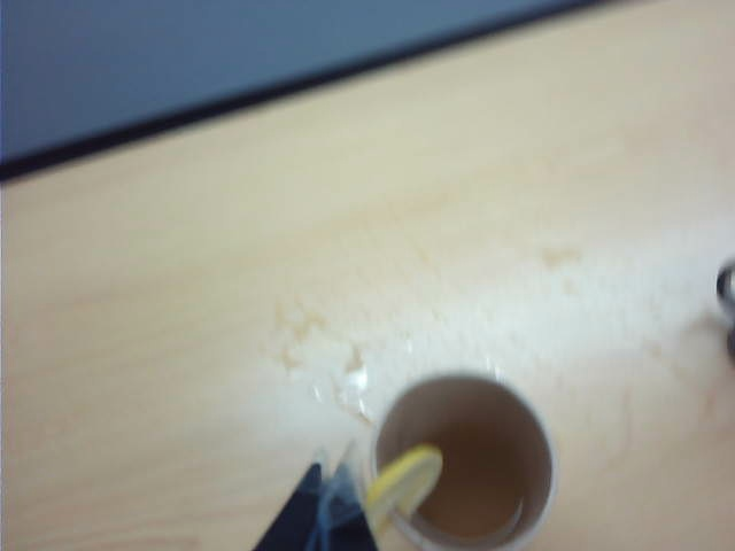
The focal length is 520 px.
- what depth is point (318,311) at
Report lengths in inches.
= 14.5
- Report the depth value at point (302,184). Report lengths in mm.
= 450
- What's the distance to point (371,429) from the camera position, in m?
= 0.314
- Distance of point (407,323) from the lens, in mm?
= 354
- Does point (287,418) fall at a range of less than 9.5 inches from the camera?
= no
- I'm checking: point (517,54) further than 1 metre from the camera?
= no
